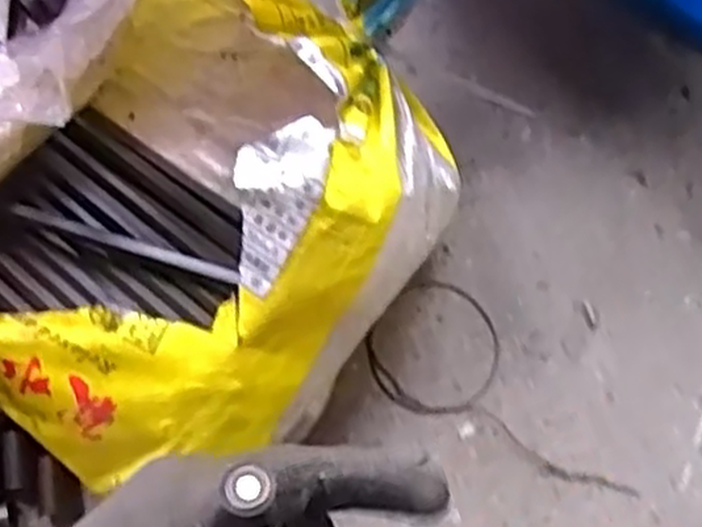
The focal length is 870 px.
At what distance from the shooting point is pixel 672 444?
1.673ft

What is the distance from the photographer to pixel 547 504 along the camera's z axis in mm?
499

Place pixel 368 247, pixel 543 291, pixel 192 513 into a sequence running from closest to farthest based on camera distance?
pixel 192 513
pixel 368 247
pixel 543 291

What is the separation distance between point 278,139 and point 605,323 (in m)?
0.23

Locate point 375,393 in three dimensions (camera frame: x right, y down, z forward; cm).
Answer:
(1.2, 7.0, 50.6)

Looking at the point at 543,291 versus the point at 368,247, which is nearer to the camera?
the point at 368,247

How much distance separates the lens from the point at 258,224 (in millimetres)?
412

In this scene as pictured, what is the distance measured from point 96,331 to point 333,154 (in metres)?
0.14

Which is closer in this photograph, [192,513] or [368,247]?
[192,513]

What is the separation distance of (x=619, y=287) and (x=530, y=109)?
120mm

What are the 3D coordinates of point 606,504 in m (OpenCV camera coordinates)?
(0.134, 0.125, 0.501)

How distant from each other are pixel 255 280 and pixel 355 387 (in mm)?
118

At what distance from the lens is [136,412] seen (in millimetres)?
424

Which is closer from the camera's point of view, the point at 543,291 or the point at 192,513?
the point at 192,513

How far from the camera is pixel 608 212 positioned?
54.1 centimetres

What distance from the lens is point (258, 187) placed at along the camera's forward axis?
0.41 metres

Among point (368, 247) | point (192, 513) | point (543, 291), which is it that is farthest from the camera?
point (543, 291)

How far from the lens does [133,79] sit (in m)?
0.54

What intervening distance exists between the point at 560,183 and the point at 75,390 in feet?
1.01

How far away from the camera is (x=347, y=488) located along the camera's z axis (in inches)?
12.81

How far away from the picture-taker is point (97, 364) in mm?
424

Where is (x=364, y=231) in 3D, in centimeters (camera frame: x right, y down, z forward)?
(0.6, -1.6, 41.7)

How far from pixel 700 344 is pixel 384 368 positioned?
180 mm
